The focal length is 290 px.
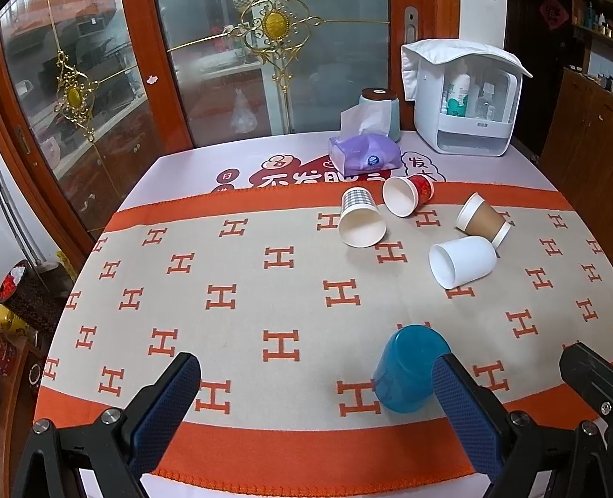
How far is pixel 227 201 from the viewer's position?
0.575 meters

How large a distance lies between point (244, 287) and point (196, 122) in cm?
63.1

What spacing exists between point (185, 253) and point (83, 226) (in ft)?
3.351

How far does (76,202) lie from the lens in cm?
103.7

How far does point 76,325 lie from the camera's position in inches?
15.26

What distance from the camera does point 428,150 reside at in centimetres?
67.4

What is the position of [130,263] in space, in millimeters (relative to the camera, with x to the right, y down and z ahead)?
(-340, 21, 480)

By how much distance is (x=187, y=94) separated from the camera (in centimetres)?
71.2

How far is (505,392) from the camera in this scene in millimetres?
262

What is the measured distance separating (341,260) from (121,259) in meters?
0.428

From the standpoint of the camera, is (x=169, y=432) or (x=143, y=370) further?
(x=143, y=370)

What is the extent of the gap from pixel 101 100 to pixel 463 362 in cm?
118.0

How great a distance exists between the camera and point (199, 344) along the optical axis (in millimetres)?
354

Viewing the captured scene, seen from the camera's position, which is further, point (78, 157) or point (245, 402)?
point (78, 157)

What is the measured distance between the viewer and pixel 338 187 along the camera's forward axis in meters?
0.570

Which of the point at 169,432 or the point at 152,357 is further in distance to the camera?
the point at 152,357

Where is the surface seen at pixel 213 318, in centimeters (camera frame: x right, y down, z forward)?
(-13.2, 9.7, 38.3)

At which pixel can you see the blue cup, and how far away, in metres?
[409,369], 0.214 metres
